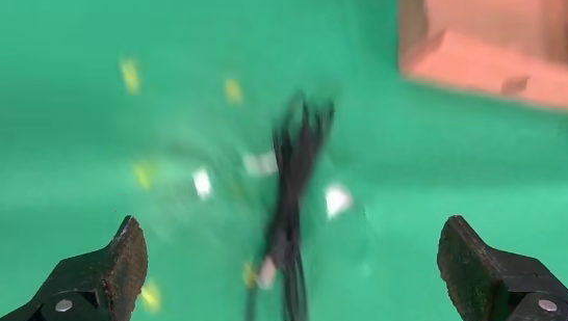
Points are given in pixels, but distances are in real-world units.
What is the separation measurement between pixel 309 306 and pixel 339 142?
4.56 inches

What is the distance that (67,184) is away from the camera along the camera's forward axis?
0.857 feet

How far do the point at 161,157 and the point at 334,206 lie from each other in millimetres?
118

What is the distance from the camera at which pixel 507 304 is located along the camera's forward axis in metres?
0.107

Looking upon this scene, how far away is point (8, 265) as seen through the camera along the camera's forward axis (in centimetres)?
23.9

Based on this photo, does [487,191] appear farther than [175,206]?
Yes

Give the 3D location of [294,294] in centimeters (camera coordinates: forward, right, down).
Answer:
(28.1, 0.7, 8.5)

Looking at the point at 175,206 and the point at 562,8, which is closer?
the point at 175,206

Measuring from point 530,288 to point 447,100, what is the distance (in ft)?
0.914

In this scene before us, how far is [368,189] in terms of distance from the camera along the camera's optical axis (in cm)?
32.0

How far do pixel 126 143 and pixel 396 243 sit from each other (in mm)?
192

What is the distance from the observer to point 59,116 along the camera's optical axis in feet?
0.893

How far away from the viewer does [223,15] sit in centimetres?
32.8

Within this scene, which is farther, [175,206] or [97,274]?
[175,206]

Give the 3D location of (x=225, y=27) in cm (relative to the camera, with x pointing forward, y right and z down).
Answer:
(32.6, -4.2, -9.3)

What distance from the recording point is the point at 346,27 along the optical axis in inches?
14.08

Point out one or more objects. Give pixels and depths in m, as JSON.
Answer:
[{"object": "box", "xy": [524, 19], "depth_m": 0.416}]

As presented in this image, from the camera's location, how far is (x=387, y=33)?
367mm
